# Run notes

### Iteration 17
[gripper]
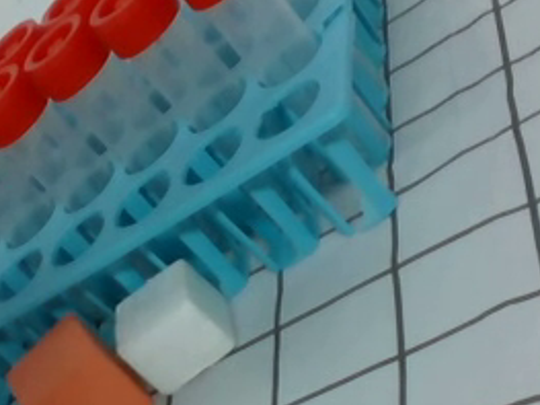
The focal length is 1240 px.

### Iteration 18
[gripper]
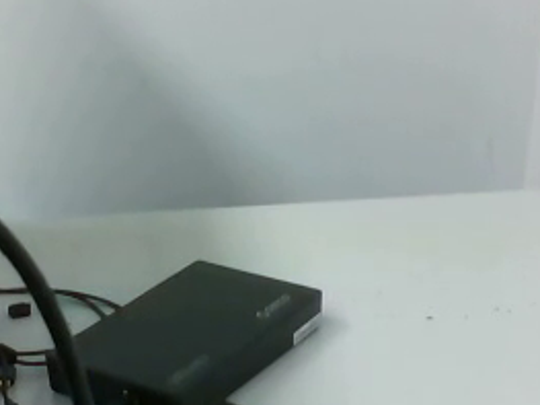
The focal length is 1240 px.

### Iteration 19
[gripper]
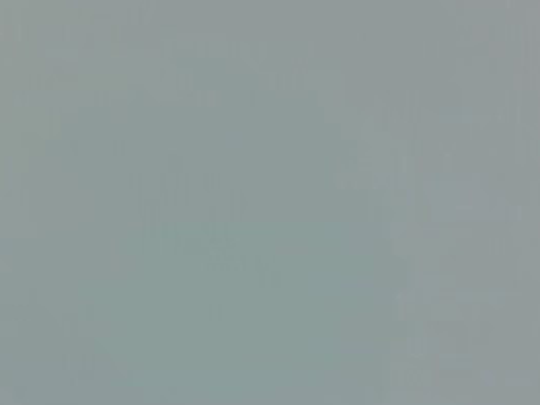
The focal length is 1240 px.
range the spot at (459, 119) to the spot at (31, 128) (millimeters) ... 258
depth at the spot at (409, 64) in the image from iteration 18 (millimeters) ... 1279
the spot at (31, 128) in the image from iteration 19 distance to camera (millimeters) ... 669
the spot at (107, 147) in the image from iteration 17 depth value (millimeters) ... 458
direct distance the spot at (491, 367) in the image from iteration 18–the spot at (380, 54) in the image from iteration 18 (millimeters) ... 464
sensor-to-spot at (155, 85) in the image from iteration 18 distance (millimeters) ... 1247
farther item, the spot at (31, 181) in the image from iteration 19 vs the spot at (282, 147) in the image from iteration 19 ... spot at (31, 181) in the image from iteration 19
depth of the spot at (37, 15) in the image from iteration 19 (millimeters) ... 653
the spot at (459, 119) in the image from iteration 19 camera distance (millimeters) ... 509
